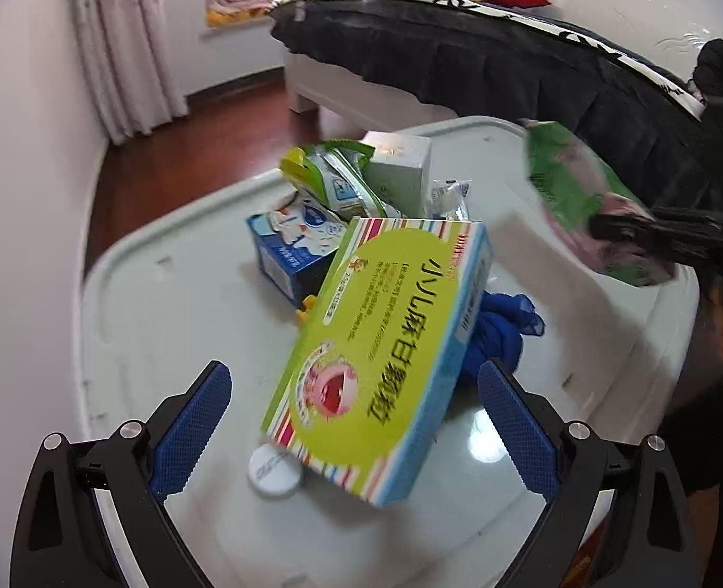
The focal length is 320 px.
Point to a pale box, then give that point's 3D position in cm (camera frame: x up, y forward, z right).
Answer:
(401, 168), at (10.1, 24.5, 3.3)

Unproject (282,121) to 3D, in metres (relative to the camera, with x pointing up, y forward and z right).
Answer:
(0.782, 1.281, -0.358)

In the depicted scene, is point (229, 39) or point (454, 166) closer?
point (454, 166)

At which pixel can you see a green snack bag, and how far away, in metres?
(333,174), 0.225 metres

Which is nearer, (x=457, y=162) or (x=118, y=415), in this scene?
(x=118, y=415)

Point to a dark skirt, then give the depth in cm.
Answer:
(511, 74), 41.2 cm

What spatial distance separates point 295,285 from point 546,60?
20.75 inches

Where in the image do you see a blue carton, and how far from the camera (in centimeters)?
(292, 247), 21.1 centimeters

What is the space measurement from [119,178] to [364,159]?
1.447m

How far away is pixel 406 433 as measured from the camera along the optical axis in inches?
4.69

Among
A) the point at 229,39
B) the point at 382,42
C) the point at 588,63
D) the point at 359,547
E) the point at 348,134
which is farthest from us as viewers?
the point at 229,39

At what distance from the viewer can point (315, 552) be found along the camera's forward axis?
137 millimetres

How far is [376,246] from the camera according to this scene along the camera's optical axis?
0.551ft

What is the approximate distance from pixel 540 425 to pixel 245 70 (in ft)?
7.249

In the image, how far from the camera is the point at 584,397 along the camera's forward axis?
18.6 cm

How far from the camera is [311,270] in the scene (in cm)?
20.9

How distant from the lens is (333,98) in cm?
100.9

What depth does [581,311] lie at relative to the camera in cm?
23.3

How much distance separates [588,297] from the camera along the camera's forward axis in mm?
242

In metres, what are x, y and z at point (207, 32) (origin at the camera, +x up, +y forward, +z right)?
(1.483, 1.217, -0.885)

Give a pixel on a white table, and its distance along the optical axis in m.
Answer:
(172, 304), 0.239 m

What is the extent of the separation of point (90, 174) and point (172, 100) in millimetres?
734

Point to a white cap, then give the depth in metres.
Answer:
[273,471], 0.153 metres
